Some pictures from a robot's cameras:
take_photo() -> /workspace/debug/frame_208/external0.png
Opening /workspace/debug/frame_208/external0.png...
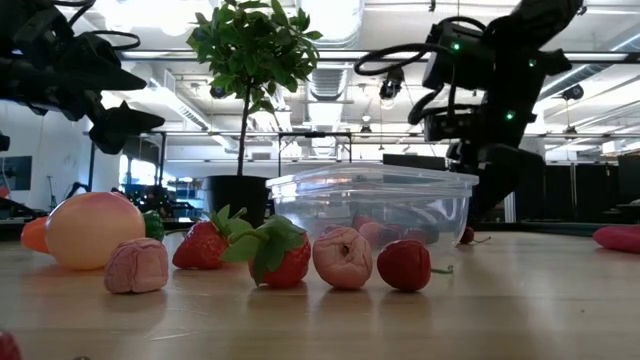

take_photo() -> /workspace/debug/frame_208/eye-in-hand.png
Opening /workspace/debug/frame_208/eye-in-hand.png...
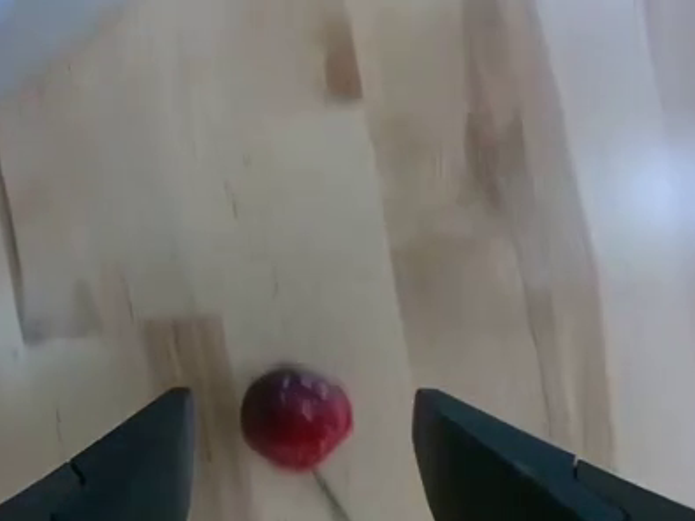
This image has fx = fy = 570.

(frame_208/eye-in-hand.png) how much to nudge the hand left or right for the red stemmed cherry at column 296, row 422 Left: 0.004 meters.
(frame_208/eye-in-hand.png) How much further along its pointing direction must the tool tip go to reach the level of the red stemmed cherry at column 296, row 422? About 0.017 meters.
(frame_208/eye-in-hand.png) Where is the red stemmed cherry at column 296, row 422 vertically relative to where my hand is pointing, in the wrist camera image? Down: 0.012 meters.
